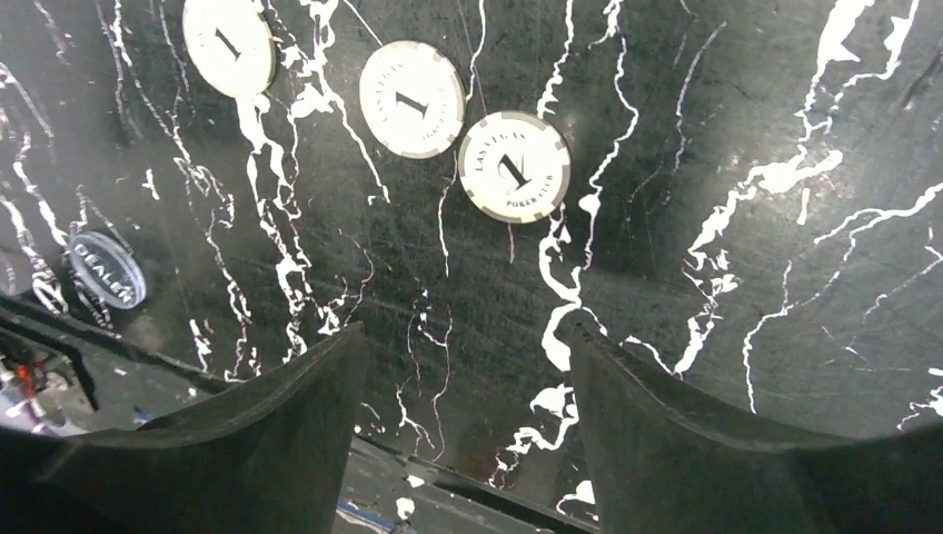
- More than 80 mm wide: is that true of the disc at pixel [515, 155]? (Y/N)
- N
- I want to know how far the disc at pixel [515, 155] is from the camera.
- Approx. 16.4 cm
